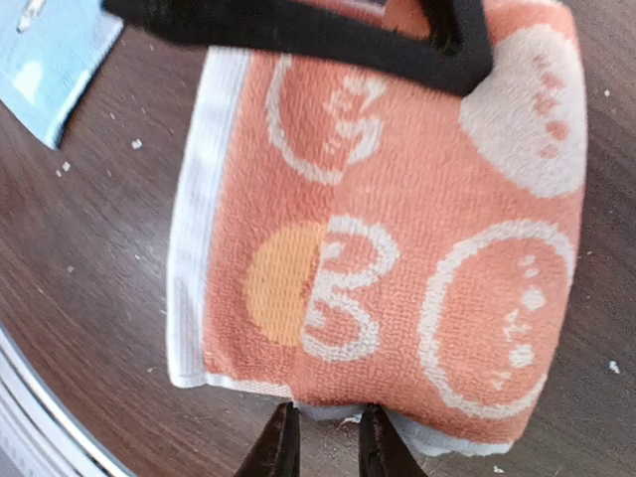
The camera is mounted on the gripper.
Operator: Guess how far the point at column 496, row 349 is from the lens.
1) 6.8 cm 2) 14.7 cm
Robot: 1
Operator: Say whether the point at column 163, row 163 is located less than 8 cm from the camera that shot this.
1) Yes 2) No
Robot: 2
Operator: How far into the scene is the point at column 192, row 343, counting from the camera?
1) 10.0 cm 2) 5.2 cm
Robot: 1
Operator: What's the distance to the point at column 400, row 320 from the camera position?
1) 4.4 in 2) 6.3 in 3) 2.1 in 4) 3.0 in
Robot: 4
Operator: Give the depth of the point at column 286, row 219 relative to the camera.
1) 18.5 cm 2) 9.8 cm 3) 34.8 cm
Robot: 2
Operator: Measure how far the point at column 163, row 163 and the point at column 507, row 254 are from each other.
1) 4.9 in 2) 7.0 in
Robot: 1
